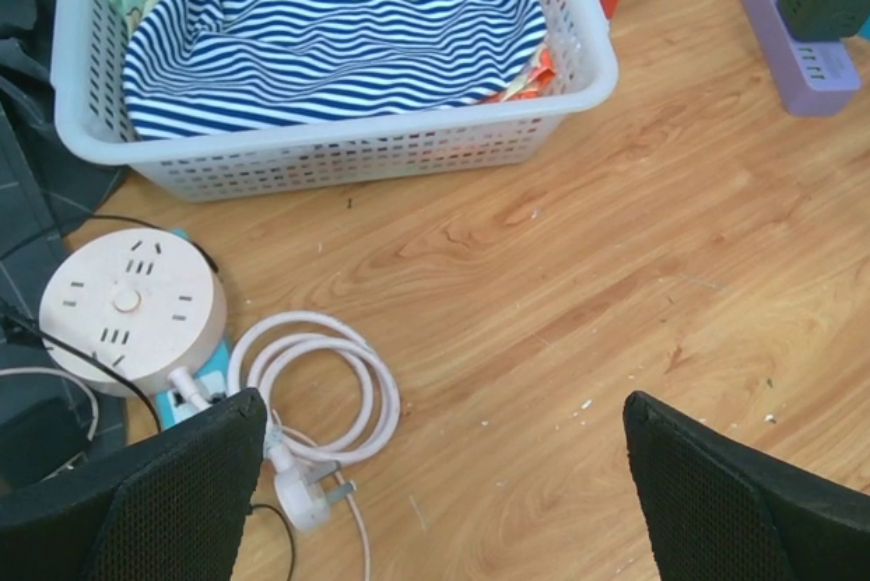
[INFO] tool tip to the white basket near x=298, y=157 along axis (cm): 24.6
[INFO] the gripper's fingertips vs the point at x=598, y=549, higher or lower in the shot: higher
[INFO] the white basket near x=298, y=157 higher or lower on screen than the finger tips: higher
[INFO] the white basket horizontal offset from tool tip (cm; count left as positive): 9.7
